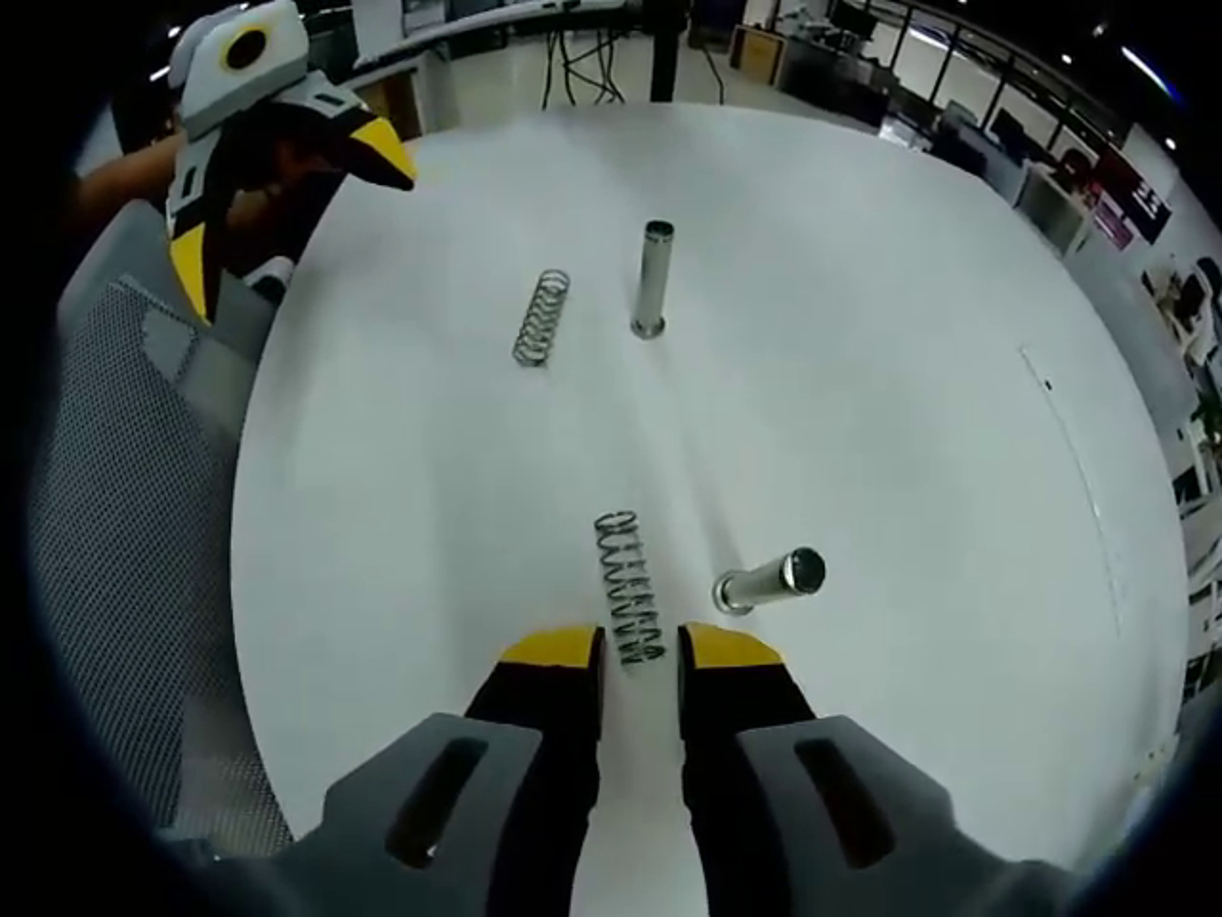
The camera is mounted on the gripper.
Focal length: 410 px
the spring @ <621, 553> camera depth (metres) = 0.140
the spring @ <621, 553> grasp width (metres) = 0.016
